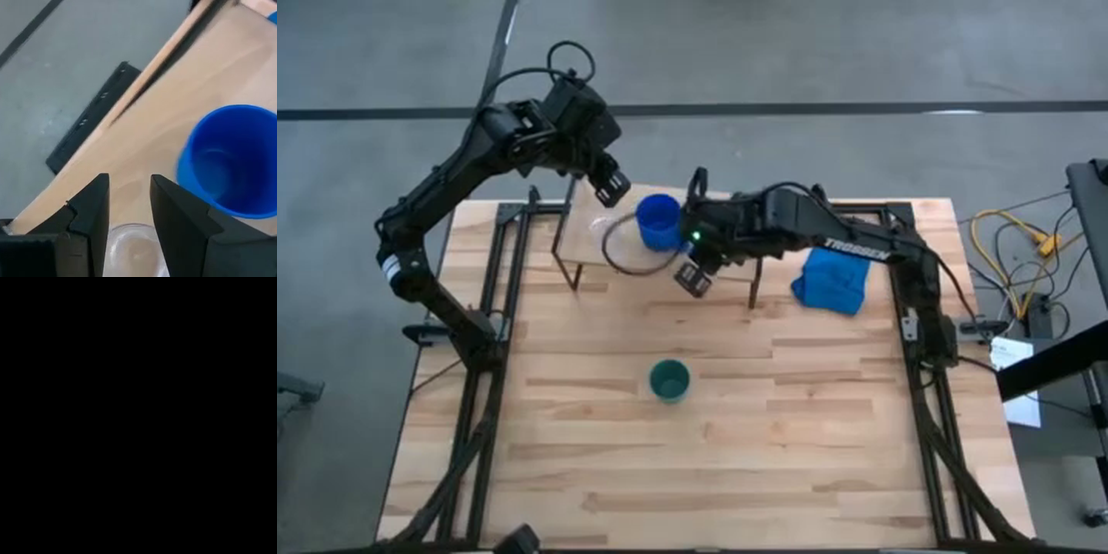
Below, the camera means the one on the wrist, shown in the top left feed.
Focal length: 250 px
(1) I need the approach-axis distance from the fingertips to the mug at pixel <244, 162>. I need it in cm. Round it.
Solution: 13 cm
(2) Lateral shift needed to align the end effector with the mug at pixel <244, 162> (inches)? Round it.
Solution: 5 in to the right
